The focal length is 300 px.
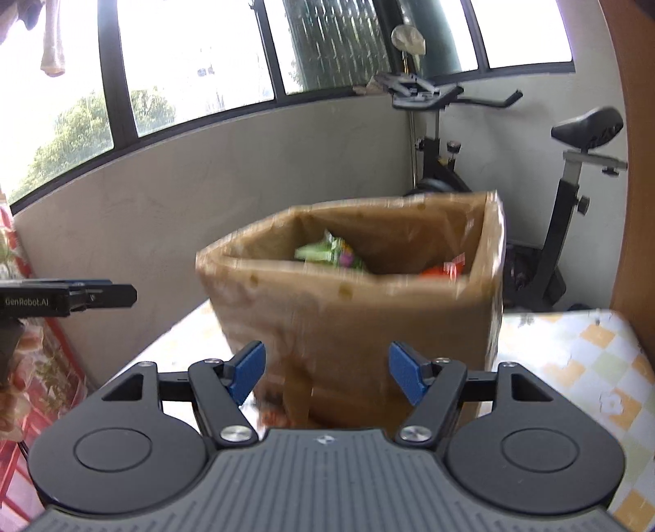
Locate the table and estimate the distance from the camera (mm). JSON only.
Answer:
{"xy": [573, 360], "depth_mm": 306}

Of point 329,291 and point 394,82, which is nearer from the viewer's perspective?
point 329,291

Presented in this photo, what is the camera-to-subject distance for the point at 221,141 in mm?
1108

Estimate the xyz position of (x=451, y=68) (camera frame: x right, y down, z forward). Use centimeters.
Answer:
(68.6, -108.6, 127.9)

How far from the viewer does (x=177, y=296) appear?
1204 millimetres

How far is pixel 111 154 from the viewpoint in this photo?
1.028 m

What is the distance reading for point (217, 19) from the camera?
3.459ft

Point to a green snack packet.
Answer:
(328, 253)

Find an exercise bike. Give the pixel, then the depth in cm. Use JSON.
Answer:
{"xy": [561, 218], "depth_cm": 70.3}

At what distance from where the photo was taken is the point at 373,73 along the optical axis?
59.24 inches

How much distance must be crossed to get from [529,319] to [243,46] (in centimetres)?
157.6

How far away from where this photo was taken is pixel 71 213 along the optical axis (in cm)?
90.3

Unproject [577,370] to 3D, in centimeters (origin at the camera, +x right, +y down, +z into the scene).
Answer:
(34.1, 13.5, 28.8)

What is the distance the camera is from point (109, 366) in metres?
1.105

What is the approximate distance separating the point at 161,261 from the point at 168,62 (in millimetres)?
936

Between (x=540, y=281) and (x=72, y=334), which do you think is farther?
(x=72, y=334)

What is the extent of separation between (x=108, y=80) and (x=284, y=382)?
1.487m

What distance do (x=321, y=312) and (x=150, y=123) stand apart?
1.372 meters

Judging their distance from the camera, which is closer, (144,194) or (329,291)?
(329,291)

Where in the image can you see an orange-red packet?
[446, 270]

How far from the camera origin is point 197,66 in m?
1.108
